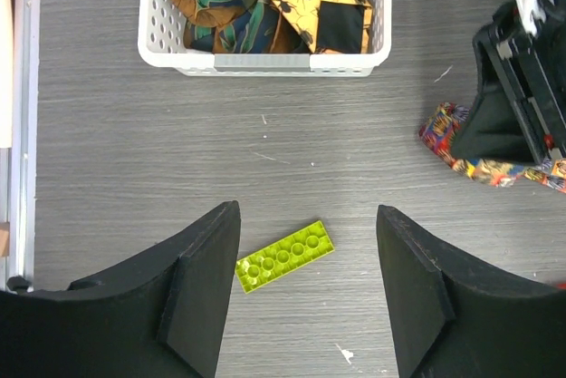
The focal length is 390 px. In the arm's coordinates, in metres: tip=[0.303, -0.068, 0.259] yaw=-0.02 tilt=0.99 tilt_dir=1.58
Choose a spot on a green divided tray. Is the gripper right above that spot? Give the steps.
Green divided tray: at (306, 246)
Where the gripper would land: (319, 208)
Offset right in the image ≈ -0.012 m
Offset up in the image ≈ -0.036 m
Image right, in the arm's axes = (cos(yaw), sin(yaw)) = (cos(-0.02), sin(-0.02)) = (1.000, -0.020)
Image up, in the arm's axes = (-sin(yaw), cos(yaw)) = (0.020, 1.000)
Move = offset right × image right + offset up × image up = -0.012 × (1.000, -0.020) + (-0.036) × (0.020, 1.000) = (-0.013, -0.036) m
Target = tip + move = (0.303, -0.068) + (-0.013, -0.036) = (0.290, -0.104) m
Length of the move = √((-0.013)² + (-0.036)²) = 0.038 m
Lined up (within 0.02 m)? 0.038 ≥ 0.02, so no
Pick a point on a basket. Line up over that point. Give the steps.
Basket: at (159, 29)
Where the gripper would land: (319, 208)
Offset right in the image ≈ -0.141 m
Offset up in the image ≈ 0.160 m
Image right, in the arm's axes = (cos(yaw), sin(yaw)) = (cos(-0.02), sin(-0.02)) = (1.000, -0.020)
Image up, in the arm's axes = (-sin(yaw), cos(yaw)) = (0.020, 1.000)
Move = offset right × image right + offset up × image up = -0.141 × (1.000, -0.020) + 0.160 × (0.020, 1.000) = (-0.138, 0.163) m
Target = tip + move = (0.303, -0.068) + (-0.138, 0.163) = (0.165, 0.095) m
Length of the move = √((-0.138)² + 0.163²) = 0.214 m
Already lined up (within 0.02 m)? 0.214 ≥ 0.02, so no
